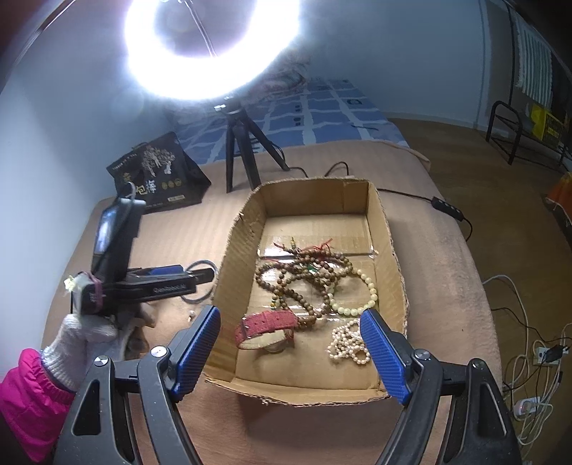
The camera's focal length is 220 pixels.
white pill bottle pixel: Can't see any white pill bottle.
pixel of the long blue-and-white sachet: No long blue-and-white sachet in view.
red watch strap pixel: (266, 323)
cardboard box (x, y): (384, 230)
